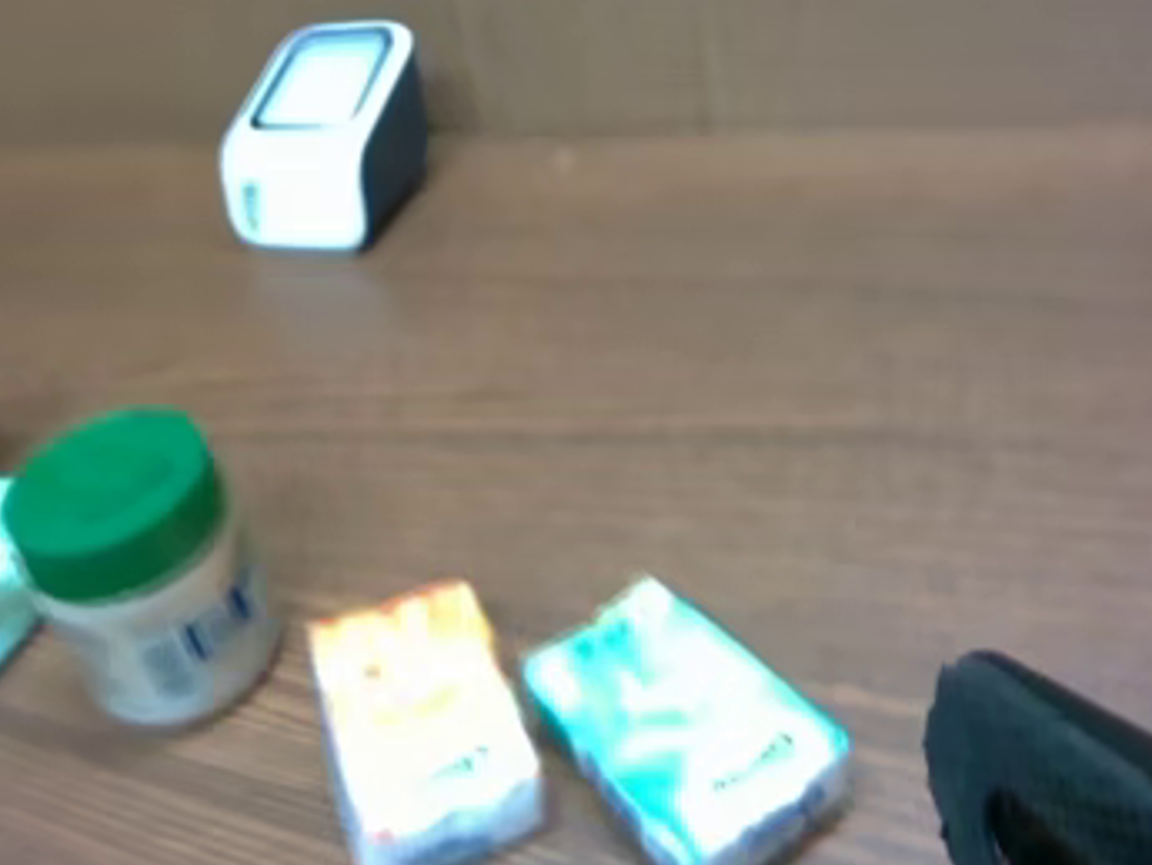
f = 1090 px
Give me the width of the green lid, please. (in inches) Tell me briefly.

The true width of the green lid is 2.4 inches.

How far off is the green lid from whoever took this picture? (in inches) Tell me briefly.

The distance between the lens and the green lid is 12.6 inches.

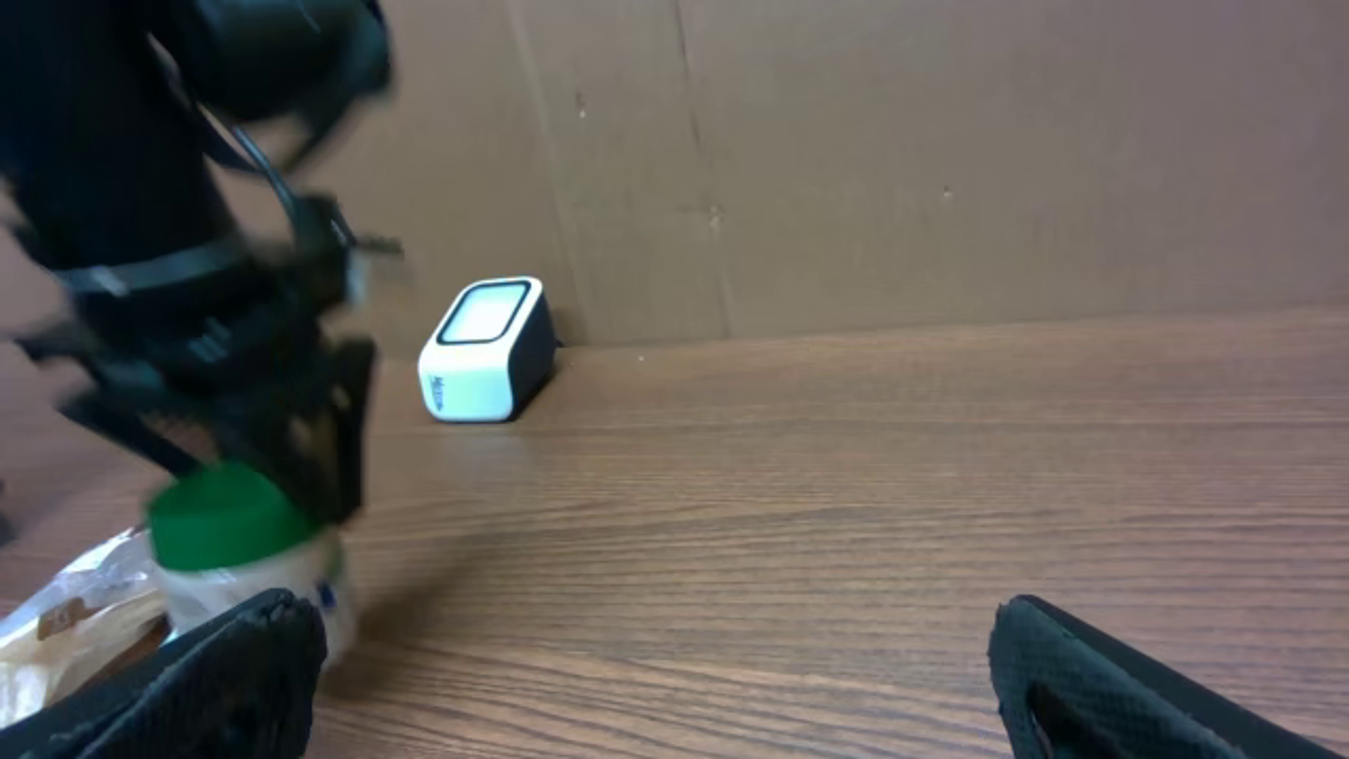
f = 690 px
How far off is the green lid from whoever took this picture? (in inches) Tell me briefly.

The distance between the lens and the green lid is 10.4 inches.

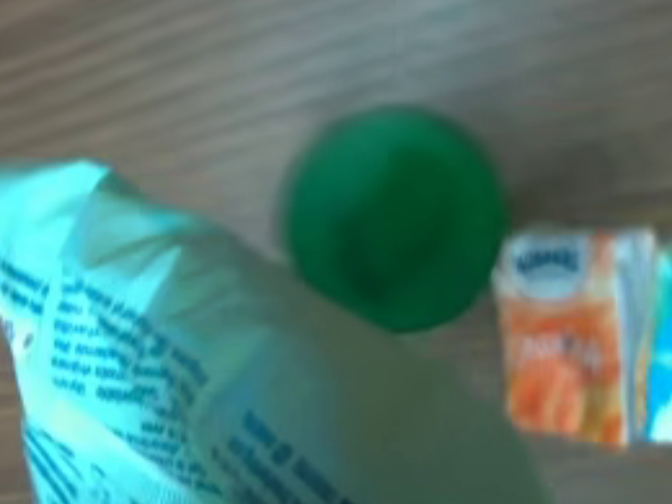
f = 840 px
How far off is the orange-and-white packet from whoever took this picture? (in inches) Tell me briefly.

The distance between the lens and the orange-and-white packet is 11.0 inches.

